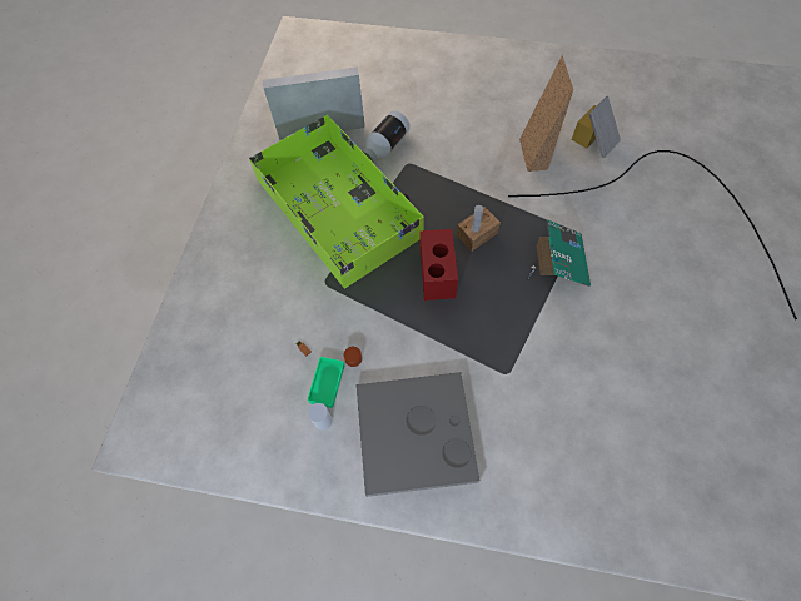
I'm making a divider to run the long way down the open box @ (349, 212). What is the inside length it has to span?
30.0 centimeters

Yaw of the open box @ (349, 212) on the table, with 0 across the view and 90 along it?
53°

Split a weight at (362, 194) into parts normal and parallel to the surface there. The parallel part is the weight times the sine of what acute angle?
0°

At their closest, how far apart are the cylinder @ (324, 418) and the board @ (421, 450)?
4.3 centimeters

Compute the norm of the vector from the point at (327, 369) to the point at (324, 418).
10.6 centimeters

